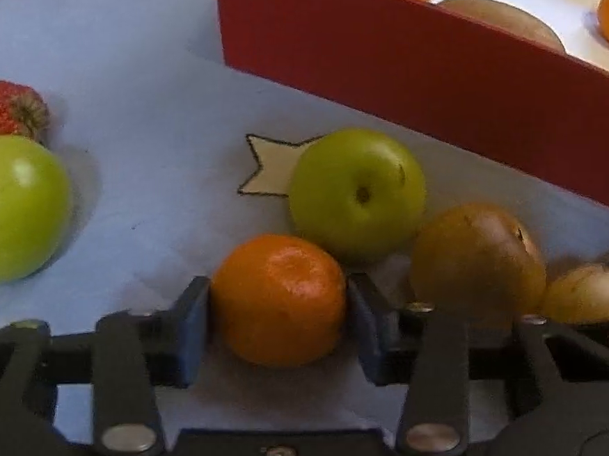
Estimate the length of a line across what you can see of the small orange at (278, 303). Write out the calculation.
Real span: about 3.6 cm
Edge pixels: (276, 234), (280, 369)
Span in the image = sqrt((280 - 276)^2 + (369 - 234)^2) = 135 px
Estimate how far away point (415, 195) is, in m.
0.159
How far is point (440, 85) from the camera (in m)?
0.192
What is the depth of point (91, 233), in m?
0.172
